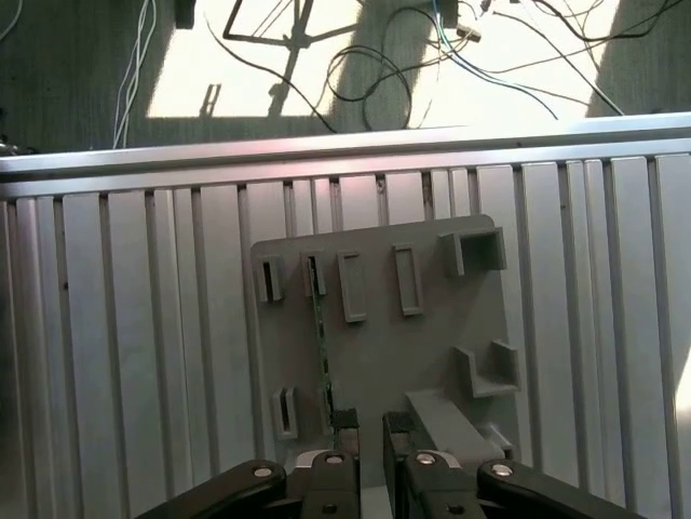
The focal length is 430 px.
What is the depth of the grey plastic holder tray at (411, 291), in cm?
35.9
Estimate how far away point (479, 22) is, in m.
1.207
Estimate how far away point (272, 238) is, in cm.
36.4
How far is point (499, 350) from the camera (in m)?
0.344
